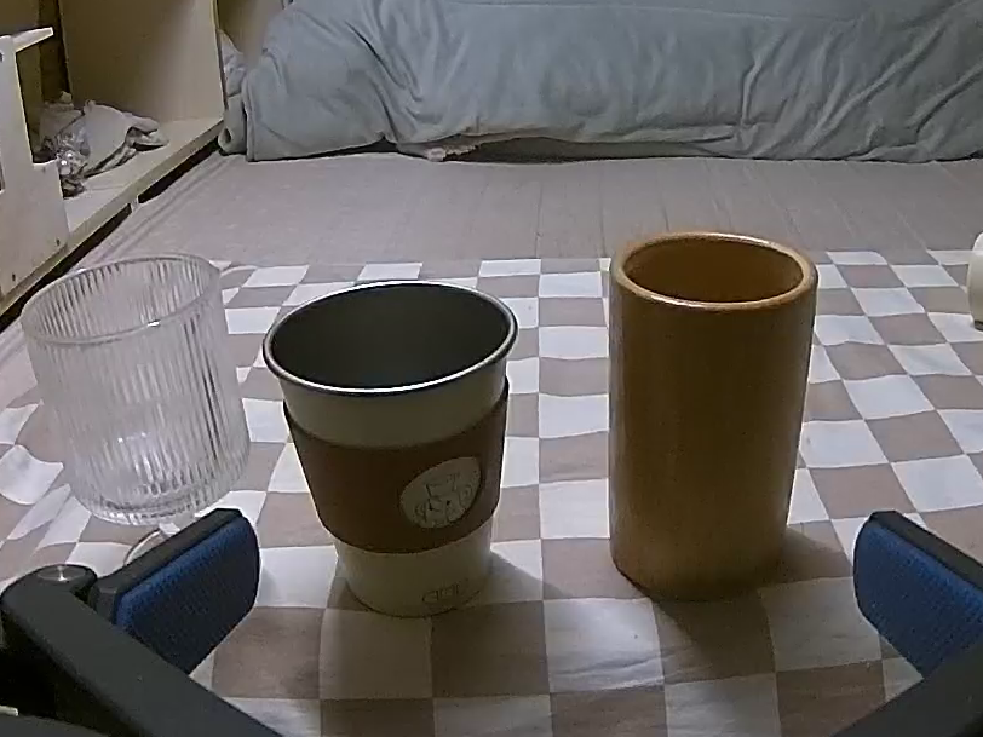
Which side of centre would the tall brown cup at [708, 412] appear on in a copy of this photo wrongly mirrored left-to-right once, right or left?
A. left
B. right
A
Suppose a pointer is wrongly resting on the sleeved steel cup at [394, 441] instead of the tall brown cup at [708, 412]. To fix it, should it slide left or right in the picture?
A. left
B. right
B
